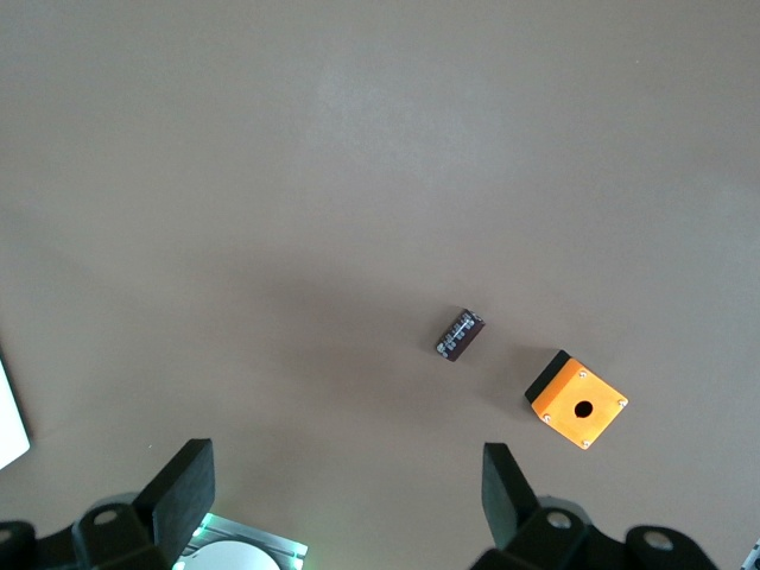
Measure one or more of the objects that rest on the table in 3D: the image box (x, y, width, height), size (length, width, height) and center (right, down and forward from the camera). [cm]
1. orange and black box: [525, 350, 103, 99], [7.9, 7.8, 6.7], [23.4, 13.5, 55.8] cm

